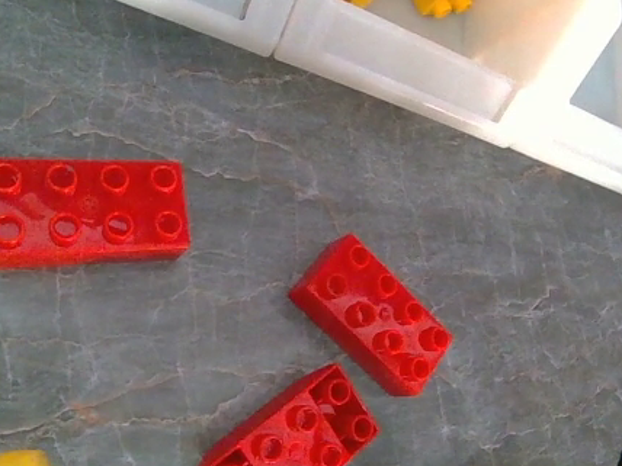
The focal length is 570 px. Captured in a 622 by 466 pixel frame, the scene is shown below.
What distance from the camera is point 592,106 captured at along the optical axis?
13.59 inches

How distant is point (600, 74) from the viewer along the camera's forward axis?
35.6 centimetres

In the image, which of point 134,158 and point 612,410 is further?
point 612,410

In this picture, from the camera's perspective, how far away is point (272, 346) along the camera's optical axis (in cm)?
22.2

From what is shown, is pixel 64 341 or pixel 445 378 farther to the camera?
pixel 445 378

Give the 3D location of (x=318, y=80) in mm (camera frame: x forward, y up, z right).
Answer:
(264, 69, 4)

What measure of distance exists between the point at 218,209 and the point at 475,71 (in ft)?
0.400

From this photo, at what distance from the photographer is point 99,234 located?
0.607ft

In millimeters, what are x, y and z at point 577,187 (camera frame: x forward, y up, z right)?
(325, 26, 153)

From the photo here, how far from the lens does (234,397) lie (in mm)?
211

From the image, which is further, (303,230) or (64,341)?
(303,230)

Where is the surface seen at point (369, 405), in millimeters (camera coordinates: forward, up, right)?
(233, -72, 25)

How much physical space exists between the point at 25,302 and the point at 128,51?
0.104m

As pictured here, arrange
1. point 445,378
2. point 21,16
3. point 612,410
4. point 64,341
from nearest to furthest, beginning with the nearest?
point 64,341 → point 21,16 → point 445,378 → point 612,410

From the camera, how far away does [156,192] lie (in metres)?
0.196

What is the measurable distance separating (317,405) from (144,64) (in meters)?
0.148

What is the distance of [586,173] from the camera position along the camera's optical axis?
0.284 m

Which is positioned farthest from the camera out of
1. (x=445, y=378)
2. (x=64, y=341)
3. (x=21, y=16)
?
(x=445, y=378)

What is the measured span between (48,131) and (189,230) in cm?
6.0

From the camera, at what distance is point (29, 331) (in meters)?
0.187

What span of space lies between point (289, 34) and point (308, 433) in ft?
0.475

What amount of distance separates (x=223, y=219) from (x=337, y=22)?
8.7 centimetres

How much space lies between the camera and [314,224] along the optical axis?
244 mm
